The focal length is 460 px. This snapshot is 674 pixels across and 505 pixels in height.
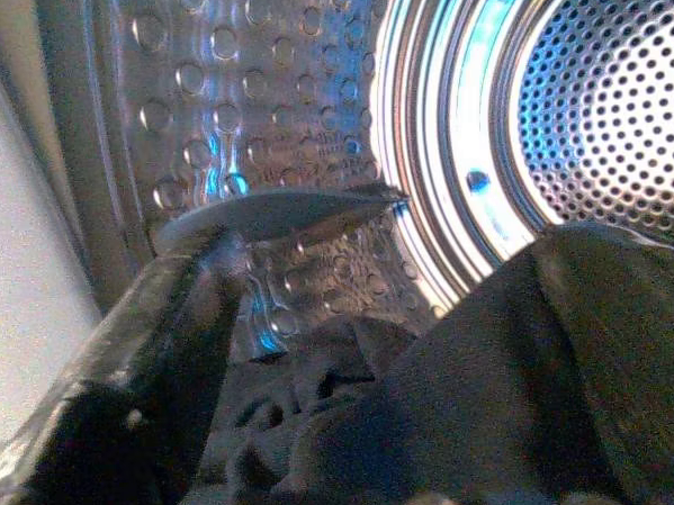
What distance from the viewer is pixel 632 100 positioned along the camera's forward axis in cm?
44.5

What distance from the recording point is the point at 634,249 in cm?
7.4

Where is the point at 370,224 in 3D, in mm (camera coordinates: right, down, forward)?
(38, -31, 508)

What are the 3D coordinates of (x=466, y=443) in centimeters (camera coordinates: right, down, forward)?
(2.5, 3.7, 8.7)

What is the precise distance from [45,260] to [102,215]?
4.9 centimetres

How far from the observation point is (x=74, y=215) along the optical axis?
0.240 m

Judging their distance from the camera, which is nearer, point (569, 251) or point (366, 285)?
point (569, 251)

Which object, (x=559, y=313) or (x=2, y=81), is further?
(x=2, y=81)

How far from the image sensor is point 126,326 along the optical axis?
0.204 ft

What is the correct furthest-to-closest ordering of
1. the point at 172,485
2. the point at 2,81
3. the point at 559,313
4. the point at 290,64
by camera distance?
the point at 290,64 > the point at 2,81 > the point at 559,313 > the point at 172,485

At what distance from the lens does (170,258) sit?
7.5 centimetres

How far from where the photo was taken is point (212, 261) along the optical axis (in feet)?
0.261

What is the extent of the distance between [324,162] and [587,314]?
0.412 metres

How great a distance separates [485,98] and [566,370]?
470mm

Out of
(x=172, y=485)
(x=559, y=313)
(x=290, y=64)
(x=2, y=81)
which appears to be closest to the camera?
(x=172, y=485)

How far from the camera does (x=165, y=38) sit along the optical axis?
0.286 meters

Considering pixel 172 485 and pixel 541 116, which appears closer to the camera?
pixel 172 485

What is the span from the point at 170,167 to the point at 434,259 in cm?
31.9

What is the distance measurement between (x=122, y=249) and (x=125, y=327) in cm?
23.4

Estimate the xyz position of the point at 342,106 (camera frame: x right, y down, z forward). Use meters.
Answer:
(0.007, -0.156, 0.482)

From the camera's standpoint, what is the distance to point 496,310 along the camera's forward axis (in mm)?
93

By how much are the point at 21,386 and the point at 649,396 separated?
0.743ft

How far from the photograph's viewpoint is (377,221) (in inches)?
20.26
